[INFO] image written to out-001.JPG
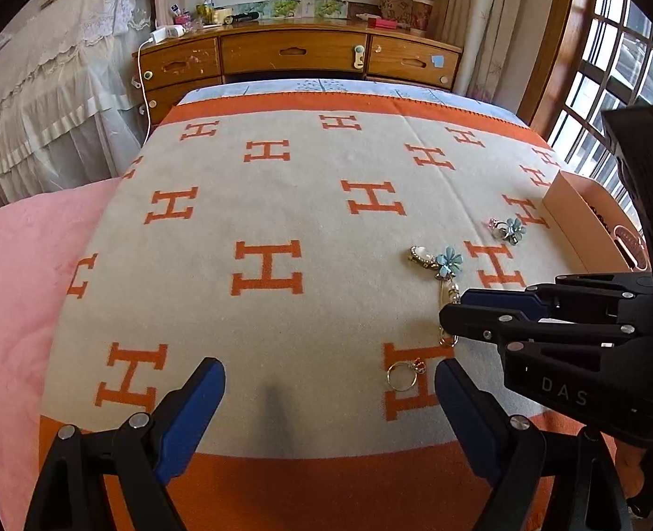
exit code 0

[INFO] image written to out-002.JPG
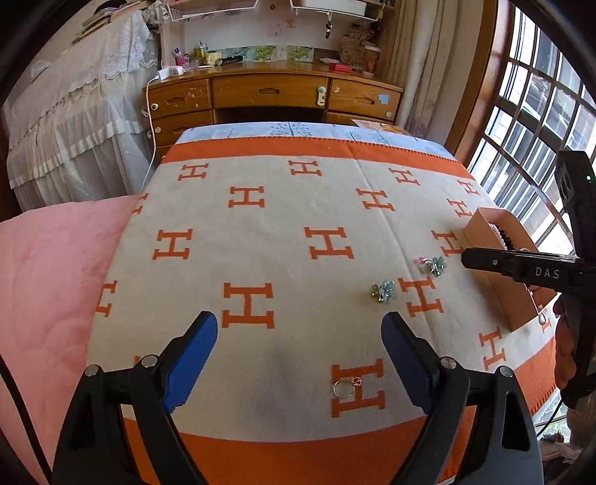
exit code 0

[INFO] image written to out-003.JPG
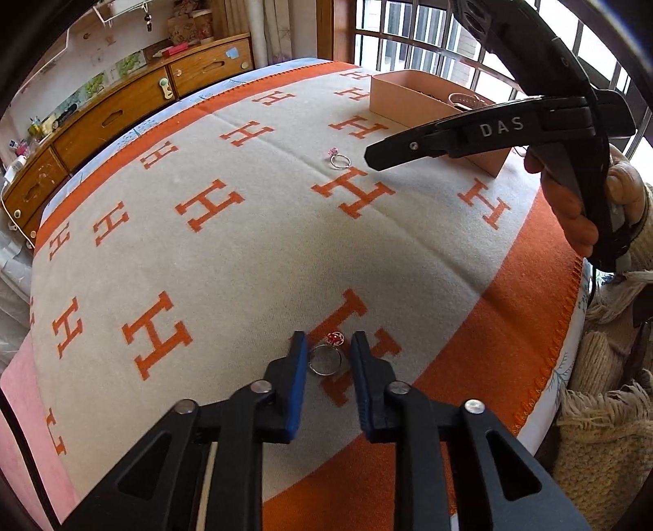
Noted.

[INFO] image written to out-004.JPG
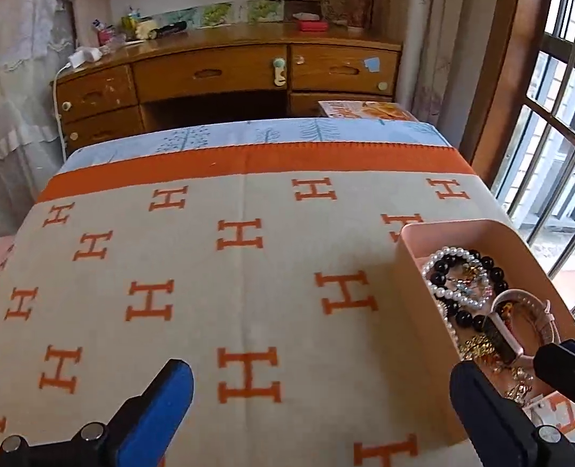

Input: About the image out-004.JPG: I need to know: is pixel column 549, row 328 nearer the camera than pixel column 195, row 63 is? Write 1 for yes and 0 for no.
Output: 1
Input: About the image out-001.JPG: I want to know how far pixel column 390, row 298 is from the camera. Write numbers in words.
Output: Eighteen centimetres.
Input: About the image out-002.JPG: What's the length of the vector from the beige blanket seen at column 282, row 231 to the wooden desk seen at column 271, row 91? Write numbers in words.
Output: Eighty-five centimetres.
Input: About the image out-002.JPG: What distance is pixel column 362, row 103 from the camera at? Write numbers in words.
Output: Eighty-three centimetres.
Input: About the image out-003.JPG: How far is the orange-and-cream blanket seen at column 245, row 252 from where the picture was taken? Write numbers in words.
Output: Sixteen centimetres.
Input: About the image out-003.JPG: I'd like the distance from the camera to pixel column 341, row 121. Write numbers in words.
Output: Twenty-four centimetres.
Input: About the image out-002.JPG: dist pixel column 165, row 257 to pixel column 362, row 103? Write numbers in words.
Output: One hundred centimetres.
